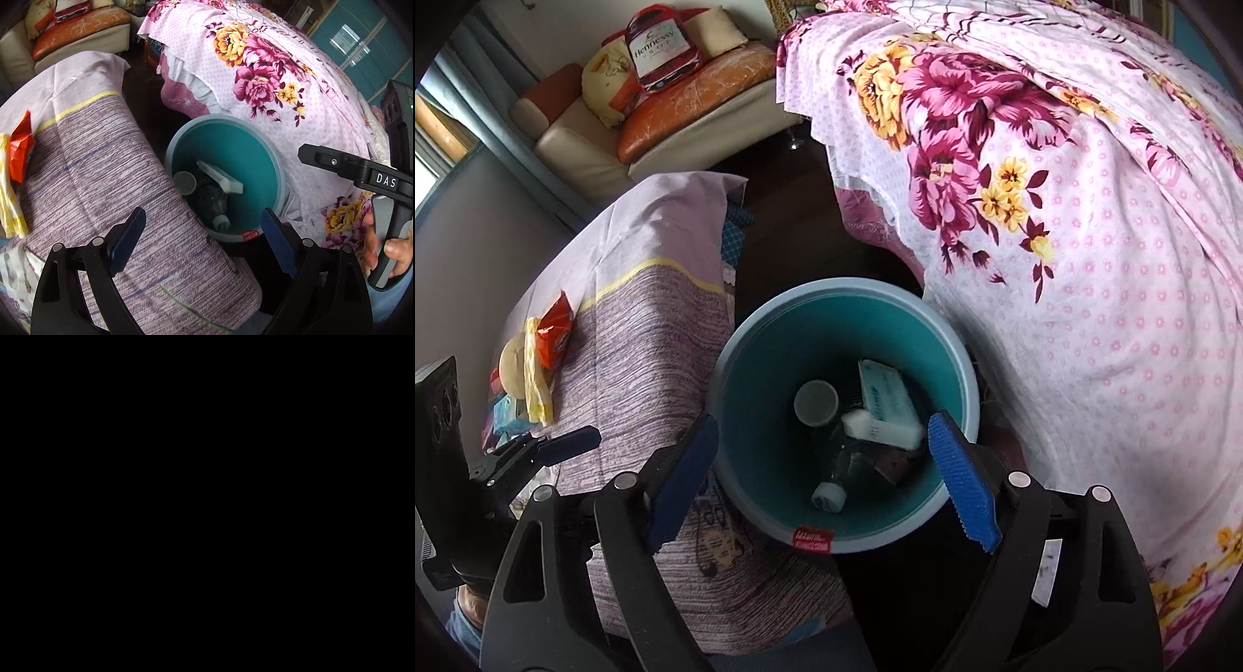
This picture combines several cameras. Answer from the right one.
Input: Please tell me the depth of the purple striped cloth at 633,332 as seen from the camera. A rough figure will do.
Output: Approximately 0.27 metres
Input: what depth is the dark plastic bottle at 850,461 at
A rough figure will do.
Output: Approximately 0.32 metres
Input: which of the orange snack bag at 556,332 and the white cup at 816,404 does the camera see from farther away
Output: The white cup
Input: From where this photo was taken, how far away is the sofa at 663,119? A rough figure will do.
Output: Approximately 0.77 metres
